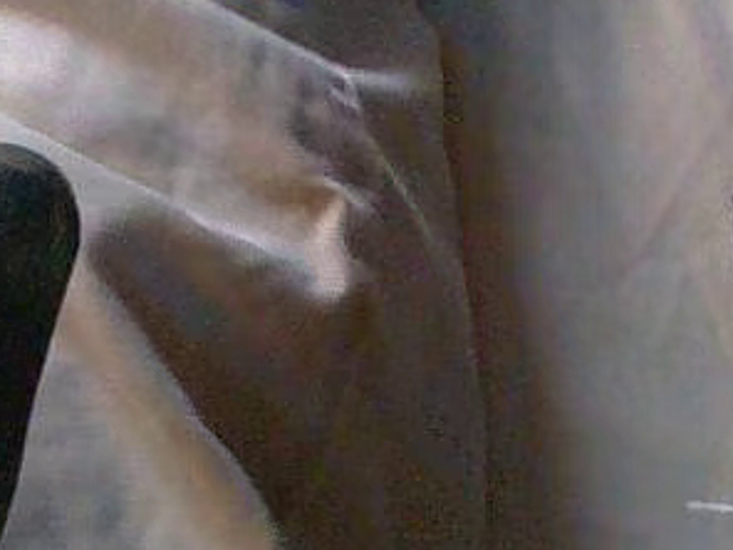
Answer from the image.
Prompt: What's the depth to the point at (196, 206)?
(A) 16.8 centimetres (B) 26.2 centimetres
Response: (A) 16.8 centimetres

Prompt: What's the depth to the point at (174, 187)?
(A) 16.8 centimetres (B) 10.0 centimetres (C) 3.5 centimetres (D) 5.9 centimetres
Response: (A) 16.8 centimetres

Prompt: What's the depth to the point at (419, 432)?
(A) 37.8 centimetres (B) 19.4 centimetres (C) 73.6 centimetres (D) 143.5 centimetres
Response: (B) 19.4 centimetres

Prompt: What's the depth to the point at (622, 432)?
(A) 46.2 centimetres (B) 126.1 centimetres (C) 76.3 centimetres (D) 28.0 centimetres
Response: (D) 28.0 centimetres

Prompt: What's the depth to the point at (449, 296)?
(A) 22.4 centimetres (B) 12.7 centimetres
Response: (A) 22.4 centimetres

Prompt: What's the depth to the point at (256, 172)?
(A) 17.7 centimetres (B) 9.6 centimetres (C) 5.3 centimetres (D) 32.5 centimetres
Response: (A) 17.7 centimetres

